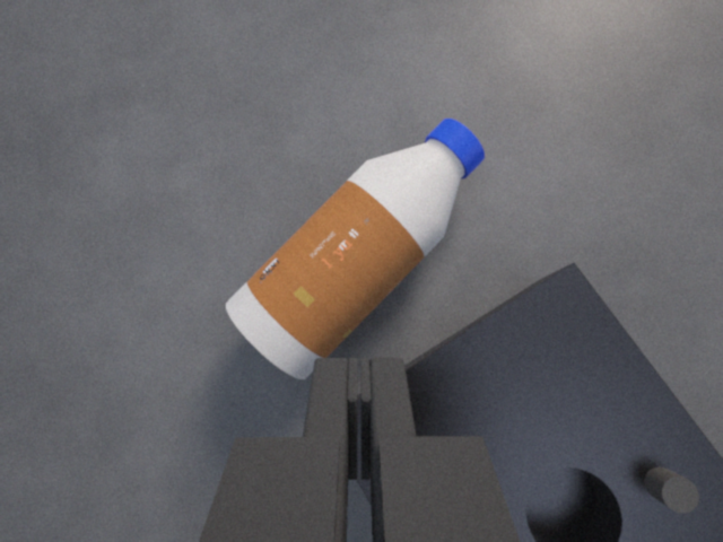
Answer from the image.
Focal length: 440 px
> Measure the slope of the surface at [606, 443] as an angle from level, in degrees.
0
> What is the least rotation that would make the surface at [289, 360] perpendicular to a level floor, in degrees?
45
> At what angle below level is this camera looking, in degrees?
79
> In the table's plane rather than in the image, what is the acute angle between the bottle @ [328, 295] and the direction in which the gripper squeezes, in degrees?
45
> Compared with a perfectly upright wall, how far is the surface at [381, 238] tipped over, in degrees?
66
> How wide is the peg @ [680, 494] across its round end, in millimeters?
13
